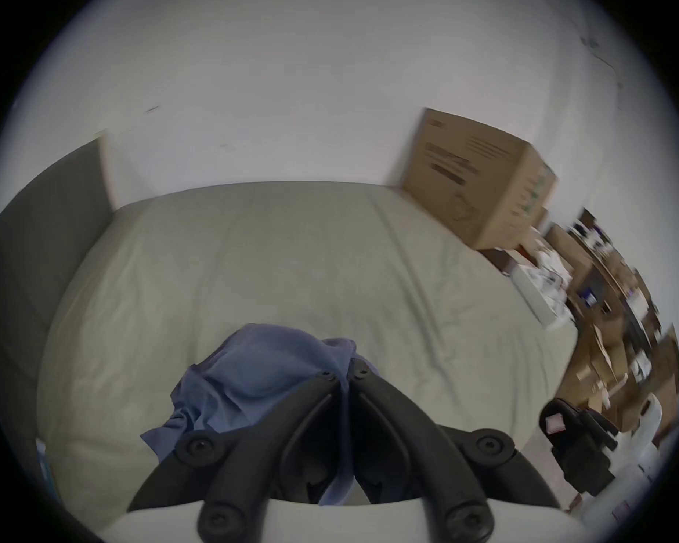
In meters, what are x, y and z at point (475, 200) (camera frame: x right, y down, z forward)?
(0.539, -0.287, 0.692)

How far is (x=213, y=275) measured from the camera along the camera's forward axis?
413mm

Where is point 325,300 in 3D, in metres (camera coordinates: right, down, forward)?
(-0.028, 0.058, 0.420)

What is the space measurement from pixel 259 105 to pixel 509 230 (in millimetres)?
1193

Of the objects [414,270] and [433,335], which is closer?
[433,335]

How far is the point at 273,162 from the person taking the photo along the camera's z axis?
80.4 centimetres

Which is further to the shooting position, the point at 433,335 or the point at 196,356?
the point at 433,335

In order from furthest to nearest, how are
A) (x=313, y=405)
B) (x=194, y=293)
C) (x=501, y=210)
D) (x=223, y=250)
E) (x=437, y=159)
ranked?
(x=437, y=159) → (x=501, y=210) → (x=223, y=250) → (x=194, y=293) → (x=313, y=405)

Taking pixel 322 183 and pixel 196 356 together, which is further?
pixel 322 183

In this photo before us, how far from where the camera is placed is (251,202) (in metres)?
0.690

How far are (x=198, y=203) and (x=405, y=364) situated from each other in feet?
2.723

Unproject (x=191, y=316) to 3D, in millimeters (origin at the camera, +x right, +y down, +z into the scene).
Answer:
(-282, 84, 327)

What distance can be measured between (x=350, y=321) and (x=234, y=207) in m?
0.557

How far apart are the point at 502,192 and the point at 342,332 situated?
0.735 m

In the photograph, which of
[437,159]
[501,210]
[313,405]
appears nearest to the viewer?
[313,405]

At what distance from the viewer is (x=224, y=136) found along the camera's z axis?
0.644 meters

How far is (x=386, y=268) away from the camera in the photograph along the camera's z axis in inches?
20.99

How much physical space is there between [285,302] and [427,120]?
108.3 cm

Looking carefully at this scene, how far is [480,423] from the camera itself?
0.253 meters

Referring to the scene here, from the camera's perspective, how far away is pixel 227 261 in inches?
17.71

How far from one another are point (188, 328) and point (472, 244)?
94.0 centimetres

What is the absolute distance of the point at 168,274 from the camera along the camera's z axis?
1.265 ft

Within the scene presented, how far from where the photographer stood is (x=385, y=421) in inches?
2.41
